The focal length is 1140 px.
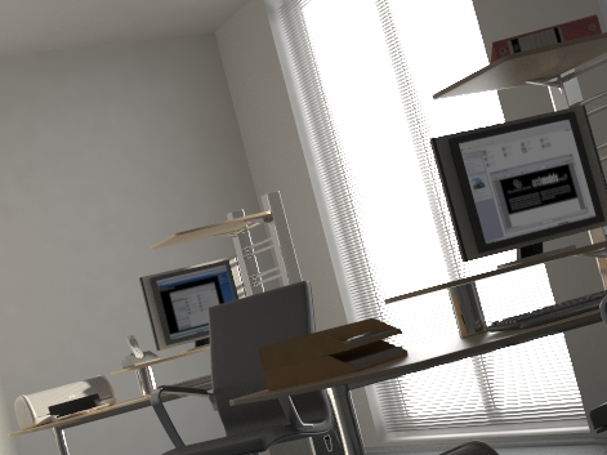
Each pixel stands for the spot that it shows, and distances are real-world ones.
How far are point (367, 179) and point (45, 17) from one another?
2111 millimetres

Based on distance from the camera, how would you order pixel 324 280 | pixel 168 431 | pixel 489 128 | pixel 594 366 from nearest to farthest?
pixel 489 128 → pixel 168 431 → pixel 594 366 → pixel 324 280

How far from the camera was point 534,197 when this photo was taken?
3368 mm

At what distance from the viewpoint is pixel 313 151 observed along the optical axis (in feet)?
23.7

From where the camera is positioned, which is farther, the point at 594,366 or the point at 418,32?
the point at 418,32

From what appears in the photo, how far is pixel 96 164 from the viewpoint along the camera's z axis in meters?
7.43

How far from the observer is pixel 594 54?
3523 millimetres

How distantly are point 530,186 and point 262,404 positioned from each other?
1.70 metres

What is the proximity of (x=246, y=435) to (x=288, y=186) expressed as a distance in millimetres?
3477

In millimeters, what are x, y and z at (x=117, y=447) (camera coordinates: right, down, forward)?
(-1145, 1363, 7140)

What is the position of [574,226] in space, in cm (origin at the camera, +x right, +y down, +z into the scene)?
(81, 0, 338)

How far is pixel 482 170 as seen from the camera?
3.34m

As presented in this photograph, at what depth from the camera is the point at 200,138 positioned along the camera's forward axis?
7.78m

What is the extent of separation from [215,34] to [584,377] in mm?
3901

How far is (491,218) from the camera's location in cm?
332

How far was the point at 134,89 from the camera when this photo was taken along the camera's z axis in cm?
764

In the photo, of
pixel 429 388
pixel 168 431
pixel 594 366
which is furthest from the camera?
pixel 429 388

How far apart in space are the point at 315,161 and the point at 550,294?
6.89 ft

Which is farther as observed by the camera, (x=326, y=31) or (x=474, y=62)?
(x=326, y=31)

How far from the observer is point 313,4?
6.91 meters

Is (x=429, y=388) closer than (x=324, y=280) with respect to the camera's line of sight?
Yes

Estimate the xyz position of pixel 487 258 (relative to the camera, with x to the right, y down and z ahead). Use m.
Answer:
(0.94, 0.16, 5.82)

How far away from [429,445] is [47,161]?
2.97 metres
